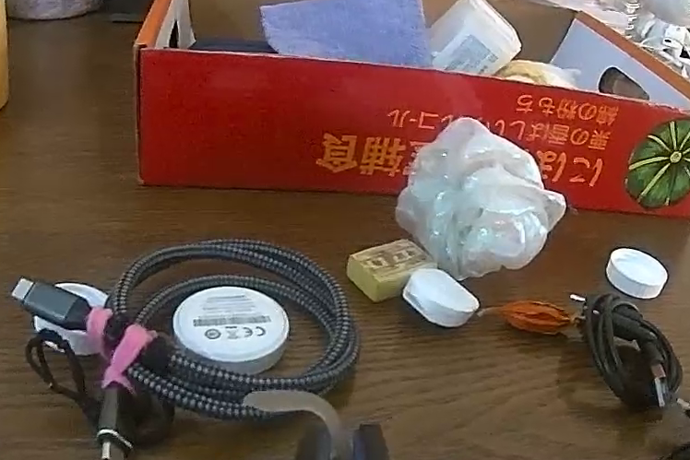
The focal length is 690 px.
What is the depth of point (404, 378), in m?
0.243
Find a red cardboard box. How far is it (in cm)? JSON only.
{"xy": [395, 116], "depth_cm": 32.2}
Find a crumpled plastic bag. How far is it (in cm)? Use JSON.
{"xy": [477, 208], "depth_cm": 26.8}
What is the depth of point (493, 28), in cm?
37.3
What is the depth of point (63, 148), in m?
0.353
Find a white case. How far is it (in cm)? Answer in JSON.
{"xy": [437, 296], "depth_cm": 26.1}
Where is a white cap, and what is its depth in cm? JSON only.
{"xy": [635, 271], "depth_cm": 30.8}
